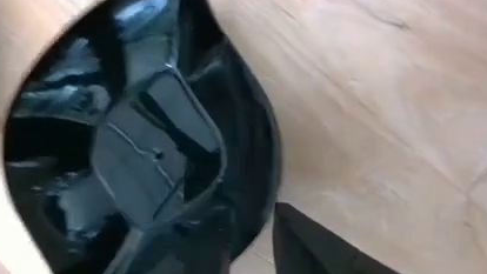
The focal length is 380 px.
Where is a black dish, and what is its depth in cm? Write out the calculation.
Location: (142, 139)
Edge pixels: (19, 211), (255, 79)
Span in pixels = √((255 - 19)² + (211 - 79)²) = 270 px
Physical span ≈ 7.7 cm
Depth = focal length · physical span / span in pixels = 380 · 7.7 / 270 = 10.8 cm
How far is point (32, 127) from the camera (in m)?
0.107
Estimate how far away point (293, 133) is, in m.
0.118
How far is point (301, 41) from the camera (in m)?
0.115
